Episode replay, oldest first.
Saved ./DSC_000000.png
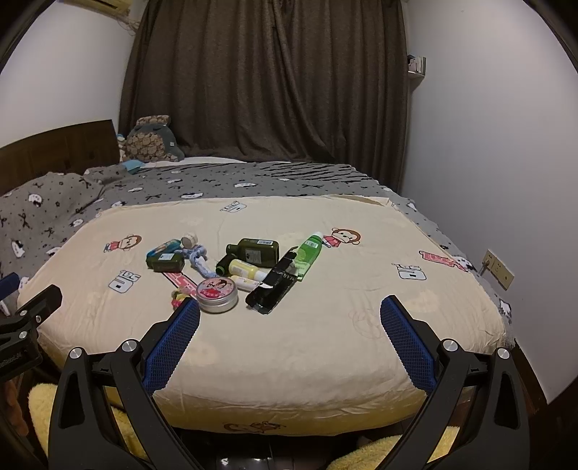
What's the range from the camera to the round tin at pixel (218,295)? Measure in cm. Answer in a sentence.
The camera is 32.4 centimeters from the round tin at pixel (218,295).
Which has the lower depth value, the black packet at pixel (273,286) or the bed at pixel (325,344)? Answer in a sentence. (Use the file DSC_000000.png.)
Pretty sure it's the bed.
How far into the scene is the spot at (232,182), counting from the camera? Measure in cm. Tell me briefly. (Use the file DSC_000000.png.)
Around 95.8 centimeters.
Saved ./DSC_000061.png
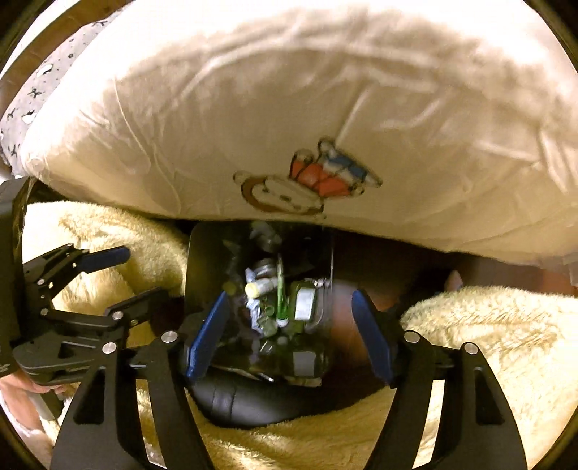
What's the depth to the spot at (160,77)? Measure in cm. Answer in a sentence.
Its depth is about 7.5 centimeters.
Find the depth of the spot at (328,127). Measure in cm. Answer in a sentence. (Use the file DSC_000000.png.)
I'd estimate 163.8 centimeters.
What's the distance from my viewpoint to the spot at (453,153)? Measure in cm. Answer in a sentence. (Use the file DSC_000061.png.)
The camera is 7.9 centimeters from the spot at (453,153).
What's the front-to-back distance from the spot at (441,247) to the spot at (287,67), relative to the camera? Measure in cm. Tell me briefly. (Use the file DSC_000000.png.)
Looks like 81.0 centimeters.
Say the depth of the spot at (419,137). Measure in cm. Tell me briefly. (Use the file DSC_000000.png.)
Depth: 155.0 centimeters.
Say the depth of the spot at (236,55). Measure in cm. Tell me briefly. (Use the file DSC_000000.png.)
Roughly 127.3 centimeters from the viewpoint.
